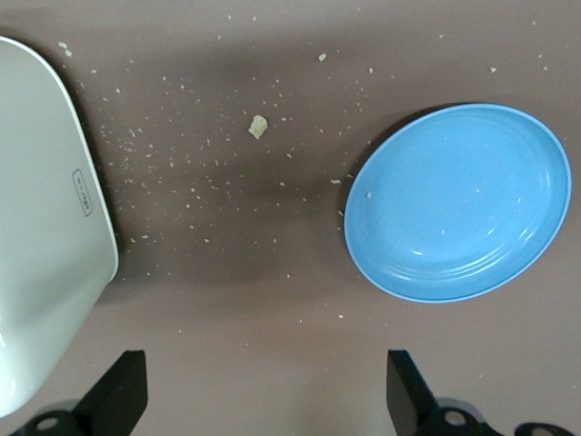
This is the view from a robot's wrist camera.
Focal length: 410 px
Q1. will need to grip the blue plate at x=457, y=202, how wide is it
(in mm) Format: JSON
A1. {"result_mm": 199}

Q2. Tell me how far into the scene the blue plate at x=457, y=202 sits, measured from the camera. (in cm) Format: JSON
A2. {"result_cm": 37.6}

